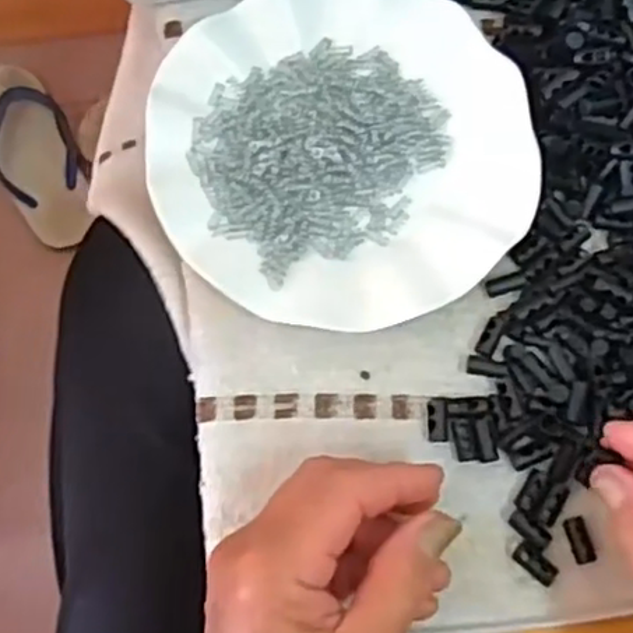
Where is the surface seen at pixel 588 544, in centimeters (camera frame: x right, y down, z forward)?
(11.6, 9.5, 37.4)

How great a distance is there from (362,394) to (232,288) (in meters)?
0.077

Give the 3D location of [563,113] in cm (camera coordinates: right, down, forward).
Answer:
(12.2, -10.0, 40.1)

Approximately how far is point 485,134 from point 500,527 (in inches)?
7.20

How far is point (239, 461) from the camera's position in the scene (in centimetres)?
38.8

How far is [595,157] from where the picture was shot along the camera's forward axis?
407 millimetres

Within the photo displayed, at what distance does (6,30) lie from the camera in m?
1.116

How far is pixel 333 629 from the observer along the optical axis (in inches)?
12.42

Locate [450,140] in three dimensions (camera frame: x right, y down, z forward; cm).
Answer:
(6.8, -8.9, 41.6)

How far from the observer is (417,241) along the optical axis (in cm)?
40.1

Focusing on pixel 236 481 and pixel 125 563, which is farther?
pixel 125 563

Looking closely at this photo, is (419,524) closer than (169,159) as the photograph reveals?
Yes

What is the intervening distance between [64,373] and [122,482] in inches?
2.55

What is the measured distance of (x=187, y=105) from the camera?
16.08 inches

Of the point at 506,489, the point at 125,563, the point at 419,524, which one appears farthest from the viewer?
the point at 125,563

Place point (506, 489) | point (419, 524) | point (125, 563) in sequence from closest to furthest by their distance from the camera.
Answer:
point (419, 524), point (506, 489), point (125, 563)

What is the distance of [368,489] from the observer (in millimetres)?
332

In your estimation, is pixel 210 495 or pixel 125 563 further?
pixel 125 563

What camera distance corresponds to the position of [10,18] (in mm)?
1103

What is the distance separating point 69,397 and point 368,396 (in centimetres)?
16.1

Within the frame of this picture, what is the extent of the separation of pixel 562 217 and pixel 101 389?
24.6 centimetres

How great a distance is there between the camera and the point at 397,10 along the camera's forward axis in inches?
16.66

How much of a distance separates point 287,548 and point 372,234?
6.22 inches
